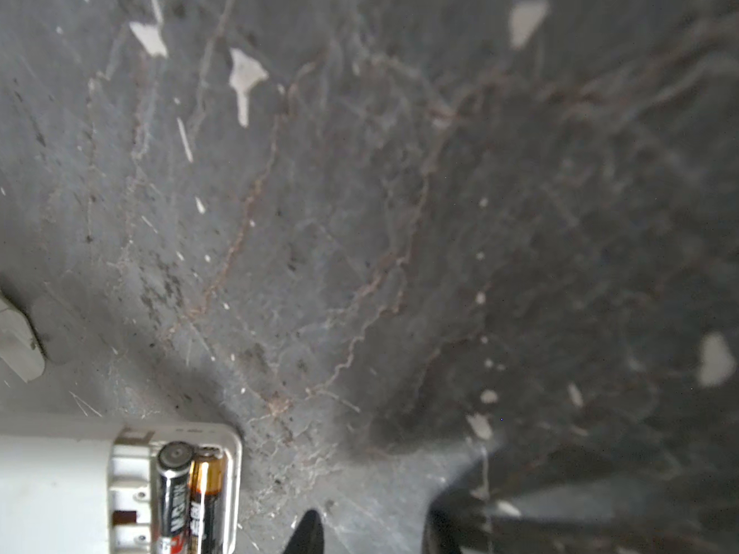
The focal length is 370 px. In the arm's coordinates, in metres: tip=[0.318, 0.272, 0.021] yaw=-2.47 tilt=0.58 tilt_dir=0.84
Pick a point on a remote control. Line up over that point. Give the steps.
Remote control: pixel (23, 501)
Going straight down, the gripper lands at: (389, 498)
Error right in the image ≈ -0.093 m
Error up in the image ≈ -0.009 m
Image right, in the arm's axes = (cos(yaw), sin(yaw)) = (cos(-2.47), sin(-2.47)) = (-0.783, -0.622)
Image up, in the arm's axes = (-sin(yaw), cos(yaw)) = (0.622, -0.783)
Move = error right × image right + error up × image up = -0.093 × (-0.783, -0.622) + (-0.009) × (0.622, -0.783) = (0.067, 0.065) m
New position = tip + move = (0.318, 0.272) + (0.067, 0.065) = (0.385, 0.337) m
Distance to move = √(0.067² + 0.065²) = 0.093 m
Lined up before the move (within 0.02 m)? 0.093 ≥ 0.02, so no
